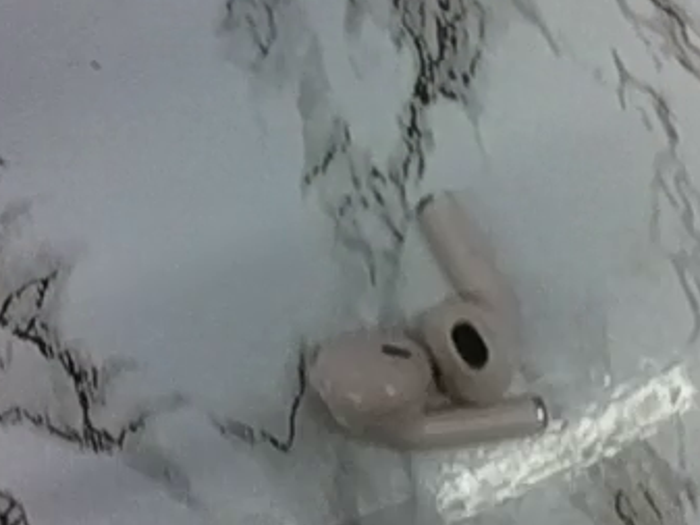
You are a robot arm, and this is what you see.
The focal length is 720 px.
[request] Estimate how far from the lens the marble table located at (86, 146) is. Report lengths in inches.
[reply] Maybe 4.6 inches.
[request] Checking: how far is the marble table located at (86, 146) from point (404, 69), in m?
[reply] About 0.057 meters apart.
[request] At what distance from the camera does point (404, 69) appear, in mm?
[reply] Roughly 119 millimeters.
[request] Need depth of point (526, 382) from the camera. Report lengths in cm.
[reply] Looks like 10.6 centimeters.
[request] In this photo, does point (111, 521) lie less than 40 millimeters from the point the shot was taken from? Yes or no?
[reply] no
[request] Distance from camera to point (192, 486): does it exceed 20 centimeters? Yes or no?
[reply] no
